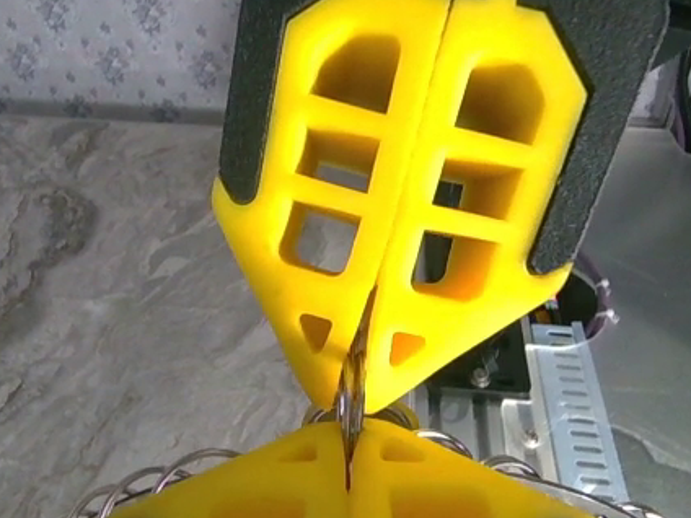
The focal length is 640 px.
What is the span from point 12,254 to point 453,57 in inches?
21.70

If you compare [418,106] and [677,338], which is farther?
[677,338]

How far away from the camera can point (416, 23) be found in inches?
3.08

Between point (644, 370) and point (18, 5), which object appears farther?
point (18, 5)

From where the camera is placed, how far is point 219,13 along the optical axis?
0.707m

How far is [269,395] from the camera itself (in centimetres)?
44.0

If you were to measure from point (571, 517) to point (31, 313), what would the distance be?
50.1 cm

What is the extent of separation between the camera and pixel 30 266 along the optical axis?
53.1 cm

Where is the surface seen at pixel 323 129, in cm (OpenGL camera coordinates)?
(-0.3, 1.7, -8.4)

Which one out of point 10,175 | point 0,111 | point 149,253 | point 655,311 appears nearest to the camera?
point 655,311

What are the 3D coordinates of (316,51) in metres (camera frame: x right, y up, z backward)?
(-0.004, 0.027, -0.081)

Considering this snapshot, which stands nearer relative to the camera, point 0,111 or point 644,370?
point 644,370

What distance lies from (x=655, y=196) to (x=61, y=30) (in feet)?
2.241

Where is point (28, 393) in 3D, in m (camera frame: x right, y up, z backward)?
(-0.216, -0.092, -0.436)

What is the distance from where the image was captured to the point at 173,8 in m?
0.707

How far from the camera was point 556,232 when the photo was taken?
85mm

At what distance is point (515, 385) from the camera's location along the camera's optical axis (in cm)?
44.0

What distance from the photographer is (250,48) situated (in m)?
0.081

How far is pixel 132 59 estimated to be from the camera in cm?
75.2

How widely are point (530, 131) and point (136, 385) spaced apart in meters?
0.411

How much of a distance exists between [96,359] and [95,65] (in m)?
0.449

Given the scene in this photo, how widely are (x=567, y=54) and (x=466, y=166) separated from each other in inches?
0.76

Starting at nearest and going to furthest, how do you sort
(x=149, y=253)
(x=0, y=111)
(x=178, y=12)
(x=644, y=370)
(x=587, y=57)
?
(x=587, y=57), (x=644, y=370), (x=149, y=253), (x=178, y=12), (x=0, y=111)
